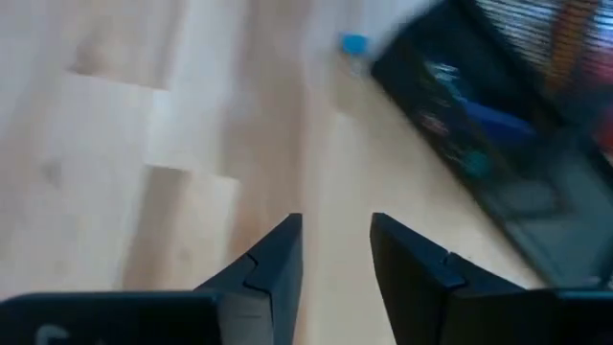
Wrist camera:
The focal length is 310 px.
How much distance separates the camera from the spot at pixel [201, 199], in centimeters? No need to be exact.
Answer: roughly 15 cm
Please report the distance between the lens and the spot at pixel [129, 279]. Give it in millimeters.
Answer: roughly 133 mm
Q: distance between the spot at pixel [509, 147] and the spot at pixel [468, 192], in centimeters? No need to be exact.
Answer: roughly 3 cm
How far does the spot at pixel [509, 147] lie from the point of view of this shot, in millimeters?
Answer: roughly 175 mm
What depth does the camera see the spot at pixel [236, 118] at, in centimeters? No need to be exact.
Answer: roughly 16 cm
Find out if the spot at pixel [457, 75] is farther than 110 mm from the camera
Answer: yes
